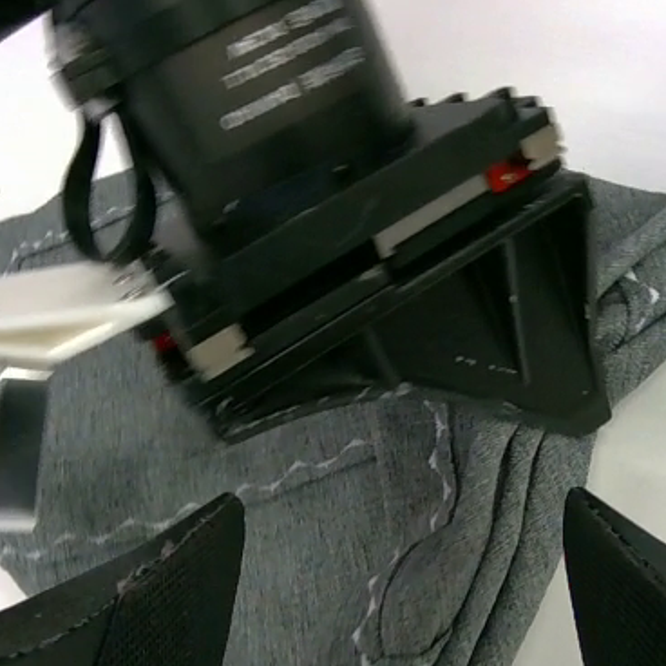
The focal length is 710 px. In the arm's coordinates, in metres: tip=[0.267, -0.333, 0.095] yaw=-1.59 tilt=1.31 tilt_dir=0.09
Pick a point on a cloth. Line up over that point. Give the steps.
Cloth: at (404, 514)
Where the gripper would land: (493, 573)
Error right in the image ≈ -0.028 m
Error up in the image ≈ 0.021 m
Image right, in the arm's axes = (cos(yaw), sin(yaw)) = (cos(-1.59), sin(-1.59)) = (-0.019, -1.000)
Image up, in the arm's axes = (-sin(yaw), cos(yaw)) = (1.000, -0.019)
Move = error right × image right + error up × image up = -0.028 × (-0.019, -1.000) + 0.021 × (1.000, -0.019) = (0.022, 0.028) m
Goal = tip + move = (0.267, -0.333) + (0.022, 0.028) = (0.289, -0.305) m
Length of the move = √(0.022² + 0.028²) = 0.036 m
Lined up before the move (within 0.02 m)? 0.036 ≥ 0.02, so no
